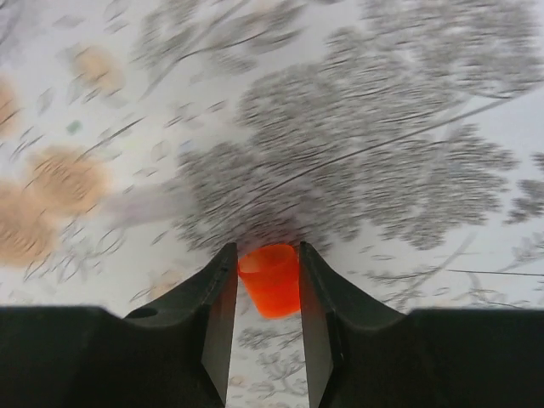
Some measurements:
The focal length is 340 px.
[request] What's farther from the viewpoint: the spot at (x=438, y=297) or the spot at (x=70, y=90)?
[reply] The spot at (x=438, y=297) is the more distant one.
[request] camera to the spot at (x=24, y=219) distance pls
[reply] 14.7 centimeters, roughly.
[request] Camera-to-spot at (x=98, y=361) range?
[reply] Roughly 3.3 centimeters.
